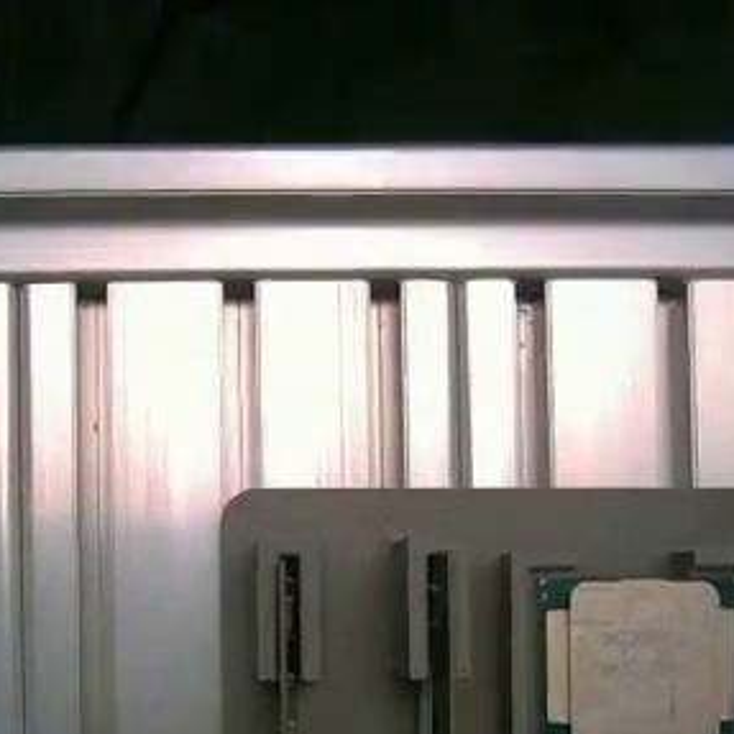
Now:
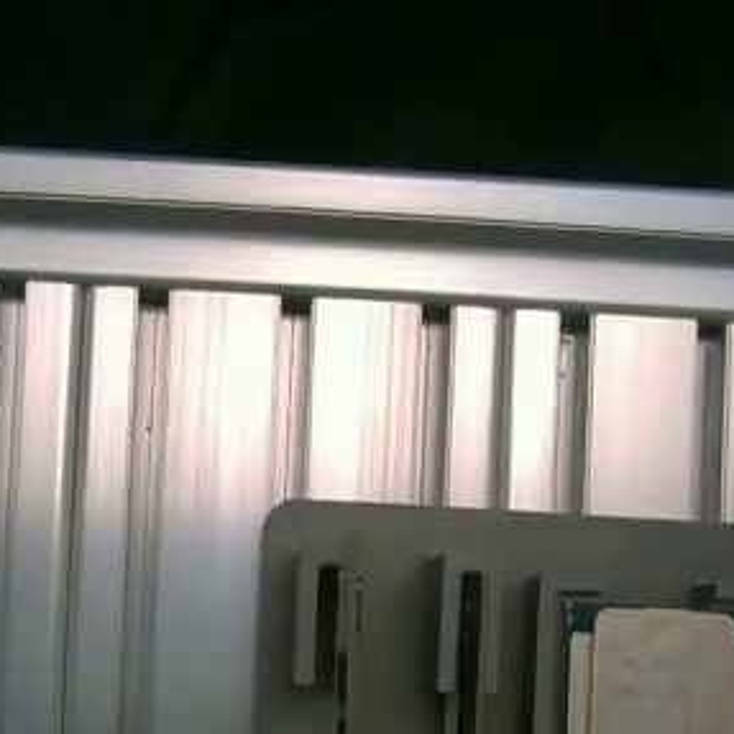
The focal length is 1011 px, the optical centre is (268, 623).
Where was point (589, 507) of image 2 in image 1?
[556, 479]
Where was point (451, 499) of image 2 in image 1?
[412, 480]
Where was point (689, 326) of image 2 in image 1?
[648, 286]
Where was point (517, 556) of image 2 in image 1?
[484, 534]
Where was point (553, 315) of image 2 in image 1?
[507, 284]
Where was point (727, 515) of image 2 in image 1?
[700, 479]
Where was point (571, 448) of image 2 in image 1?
[534, 420]
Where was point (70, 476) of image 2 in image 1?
[15, 481]
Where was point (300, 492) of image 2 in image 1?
[256, 482]
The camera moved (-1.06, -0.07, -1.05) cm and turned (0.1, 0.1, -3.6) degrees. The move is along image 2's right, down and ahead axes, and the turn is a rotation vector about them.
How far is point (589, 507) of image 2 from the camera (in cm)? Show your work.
Same point in image 1: (556, 479)
Lens distortion: small
Corrected for the turn = (556, 479) rotated by (-0.1, -0.1, 3.6) degrees = (562, 499)
Disparity in x = 562 - 589 = -27 px
Pixels from centre = 562 - 268 = 294 px
Depth = (focal length * move right - pixels from centre * move ahead) / disparity = (1011 * (-1.06) - 294 * (-1.05)) / (-27) = (-1071.66 - (-308.7)) / (-27) = -762.96 / (-27) = 28.3 cm
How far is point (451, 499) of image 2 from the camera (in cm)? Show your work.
Same point in image 1: (412, 480)
Lens distortion: small
Corrected for the turn = (412, 480) rotated by (-0.1, -0.1, 3.6) degrees = (419, 491)
Disparity in x = 419 - 451 = -32 px
Pixels from centre = 419 - 268 = 151 px
Depth = (focal length * move right - pixels from centre * move ahead) / disparity = (1011 * (-1.06) - 151 * (-1.05)) / (-32) = (-1071.66 - (-158.55)) / (-32) = -913.11 / (-32) = 28.5 cm
